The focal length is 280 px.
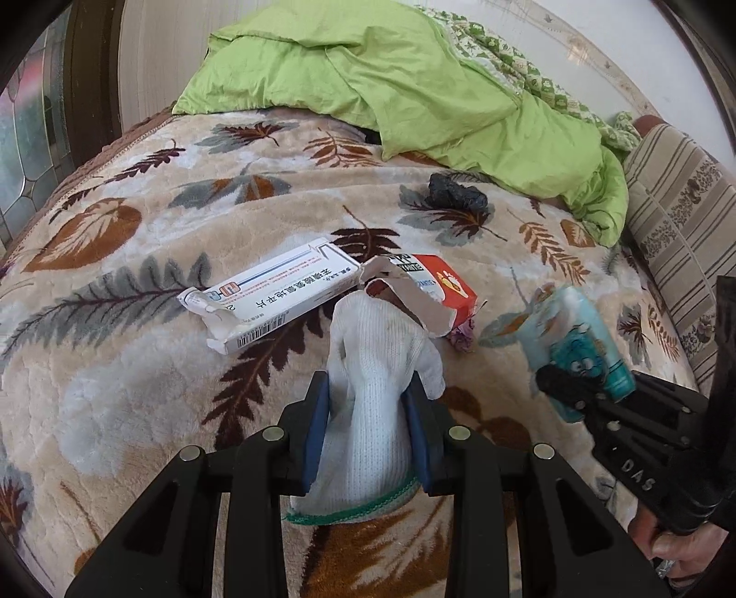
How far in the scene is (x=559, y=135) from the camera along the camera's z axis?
442 mm

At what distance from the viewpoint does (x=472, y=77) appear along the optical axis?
0.388 meters

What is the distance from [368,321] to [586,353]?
126mm

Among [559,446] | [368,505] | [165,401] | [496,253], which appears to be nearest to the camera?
[368,505]

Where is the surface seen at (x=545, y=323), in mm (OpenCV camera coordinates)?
(108, 10, 147)

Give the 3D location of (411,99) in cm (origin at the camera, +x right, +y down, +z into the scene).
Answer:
(7.4, -34.0, 36.9)

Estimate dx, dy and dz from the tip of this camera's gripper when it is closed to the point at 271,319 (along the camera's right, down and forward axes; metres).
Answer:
(-0.053, -0.027, 0.022)

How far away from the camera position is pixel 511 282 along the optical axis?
27.3 cm

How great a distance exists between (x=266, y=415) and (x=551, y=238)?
18.50 inches

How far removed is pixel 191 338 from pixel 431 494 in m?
0.155

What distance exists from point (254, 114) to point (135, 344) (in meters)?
0.467

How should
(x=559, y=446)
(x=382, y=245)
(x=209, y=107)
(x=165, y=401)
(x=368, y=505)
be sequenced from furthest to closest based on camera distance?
(x=209, y=107), (x=382, y=245), (x=559, y=446), (x=165, y=401), (x=368, y=505)

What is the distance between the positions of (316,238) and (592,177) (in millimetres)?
742

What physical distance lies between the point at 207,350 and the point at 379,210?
218mm

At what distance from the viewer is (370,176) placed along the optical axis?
1.084ft

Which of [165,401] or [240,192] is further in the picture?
[240,192]

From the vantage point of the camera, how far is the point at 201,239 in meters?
0.188

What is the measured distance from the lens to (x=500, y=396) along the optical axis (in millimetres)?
180

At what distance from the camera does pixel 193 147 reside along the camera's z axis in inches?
12.53

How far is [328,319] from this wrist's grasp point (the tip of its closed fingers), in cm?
6.9

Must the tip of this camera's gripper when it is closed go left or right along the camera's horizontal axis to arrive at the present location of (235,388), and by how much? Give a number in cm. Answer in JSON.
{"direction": "left", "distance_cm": 7.3}

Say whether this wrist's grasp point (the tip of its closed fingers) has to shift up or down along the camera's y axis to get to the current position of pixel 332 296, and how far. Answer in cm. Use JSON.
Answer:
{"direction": "up", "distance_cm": 4.1}

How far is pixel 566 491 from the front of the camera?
0.048 meters

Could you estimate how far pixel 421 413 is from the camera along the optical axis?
0.089m

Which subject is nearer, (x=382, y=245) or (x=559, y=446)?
(x=559, y=446)

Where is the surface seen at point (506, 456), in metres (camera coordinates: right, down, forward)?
(0.042, 0.046, 0.070)

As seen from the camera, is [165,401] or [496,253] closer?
[165,401]
